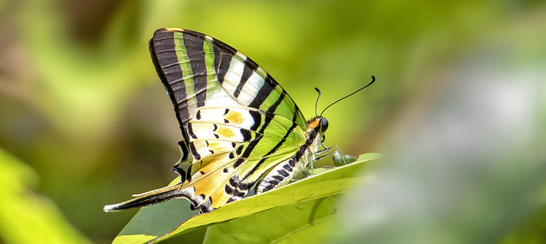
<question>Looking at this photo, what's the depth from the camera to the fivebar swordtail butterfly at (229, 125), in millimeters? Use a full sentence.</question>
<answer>Measured from the camera, the fivebar swordtail butterfly at (229, 125) is 173 millimeters away.</answer>
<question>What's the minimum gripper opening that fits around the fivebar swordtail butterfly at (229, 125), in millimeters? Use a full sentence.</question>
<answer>The real-world width of the fivebar swordtail butterfly at (229, 125) is close to 70 millimeters.</answer>
